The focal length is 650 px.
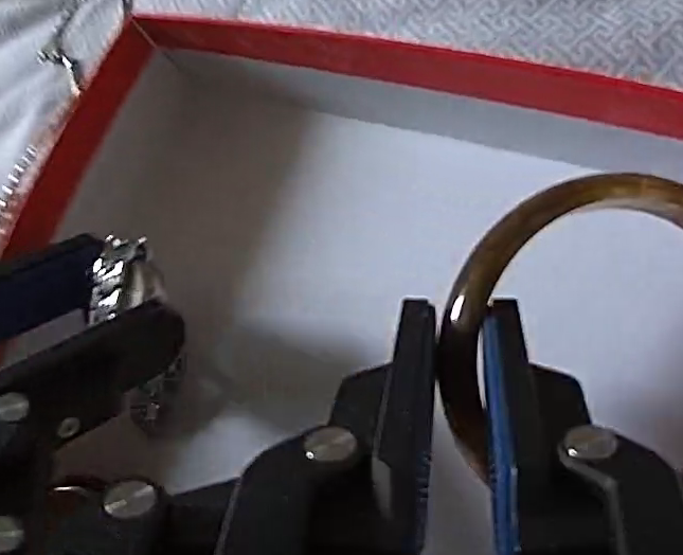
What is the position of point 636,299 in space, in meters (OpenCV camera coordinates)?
(0.068, 0.007, 0.141)

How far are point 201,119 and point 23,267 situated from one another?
0.267ft

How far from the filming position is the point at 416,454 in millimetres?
84

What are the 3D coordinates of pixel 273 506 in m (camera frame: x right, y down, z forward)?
(-0.009, 0.028, 0.075)

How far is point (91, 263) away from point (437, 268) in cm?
8.7

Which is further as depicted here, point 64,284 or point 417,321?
point 64,284

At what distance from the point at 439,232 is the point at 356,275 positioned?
0.080 feet

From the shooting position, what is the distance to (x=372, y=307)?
0.165 meters

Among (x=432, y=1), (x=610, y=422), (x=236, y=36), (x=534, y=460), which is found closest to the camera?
(x=534, y=460)

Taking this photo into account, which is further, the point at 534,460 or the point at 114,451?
the point at 114,451

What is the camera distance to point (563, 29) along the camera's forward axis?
0.559 ft

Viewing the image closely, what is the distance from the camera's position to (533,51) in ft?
0.562

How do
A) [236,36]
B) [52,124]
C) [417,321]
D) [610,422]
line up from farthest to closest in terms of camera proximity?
1. [52,124]
2. [236,36]
3. [610,422]
4. [417,321]

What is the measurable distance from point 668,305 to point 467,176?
0.061m

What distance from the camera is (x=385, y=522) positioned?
0.077m

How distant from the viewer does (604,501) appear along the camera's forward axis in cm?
7.4

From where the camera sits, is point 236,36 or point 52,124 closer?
point 236,36

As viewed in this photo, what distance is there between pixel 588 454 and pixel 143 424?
5.08 inches

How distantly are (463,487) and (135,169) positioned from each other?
5.14 inches

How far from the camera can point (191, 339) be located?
0.178m

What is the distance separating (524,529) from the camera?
0.074 meters

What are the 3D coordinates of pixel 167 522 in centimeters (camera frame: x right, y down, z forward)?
(-2.2, 3.1, 7.6)

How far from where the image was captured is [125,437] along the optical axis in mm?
173
